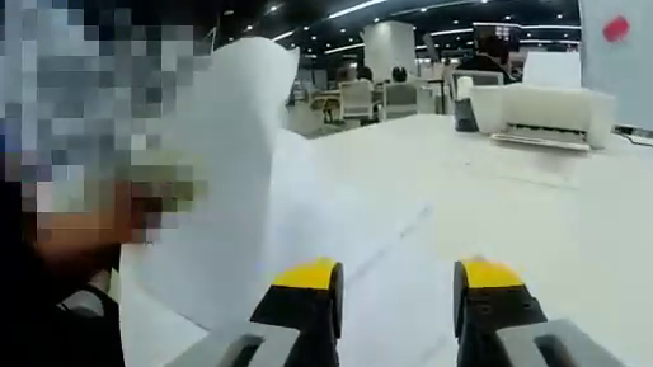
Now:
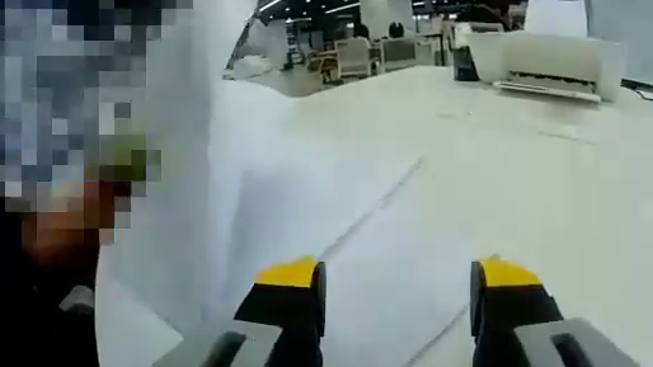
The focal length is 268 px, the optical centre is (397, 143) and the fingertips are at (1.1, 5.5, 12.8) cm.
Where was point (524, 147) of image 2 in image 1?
[516, 196]
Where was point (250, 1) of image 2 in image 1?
[293, 60]
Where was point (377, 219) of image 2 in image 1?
[388, 259]
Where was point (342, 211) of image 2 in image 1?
[357, 249]
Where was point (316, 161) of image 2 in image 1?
[333, 203]
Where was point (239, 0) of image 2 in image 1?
[283, 59]
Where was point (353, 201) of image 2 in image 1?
[367, 241]
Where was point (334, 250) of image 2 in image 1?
[352, 281]
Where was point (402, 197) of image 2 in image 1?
[409, 241]
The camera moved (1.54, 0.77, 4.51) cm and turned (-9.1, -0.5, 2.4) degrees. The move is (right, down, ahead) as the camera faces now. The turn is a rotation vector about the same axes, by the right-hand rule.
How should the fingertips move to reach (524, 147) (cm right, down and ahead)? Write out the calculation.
In image 1: (516, 196)
Lens distortion: small
Without the rotation = (516, 196) rotated by (9.1, 0.5, -2.4) degrees = (518, 148)
Shift in x = 518 - 524 = -6 px, too small to triangulate
Depth: about 32.1 cm
Right of the camera: about 16.4 cm
Down from the camera: about 0.5 cm
Offset = (right, down, depth) - fingertips = (16.4, 0.5, 32.1) - (1.1, 5.5, 12.8) = (15.3, -5.0, 19.3) cm
Between the fingers? no
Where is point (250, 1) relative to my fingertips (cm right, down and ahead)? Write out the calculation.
In image 1: (293, 60)
Lens distortion: too large to triangulate
Depth: about 18.5 cm
Right of the camera: about -12.8 cm
Down from the camera: about -12.5 cm
Offset = (right, down, depth) - fingertips = (-12.8, -12.5, 18.5) - (1.1, 5.5, 12.8) = (-13.9, -18.0, 5.7) cm
Between the fingers? no
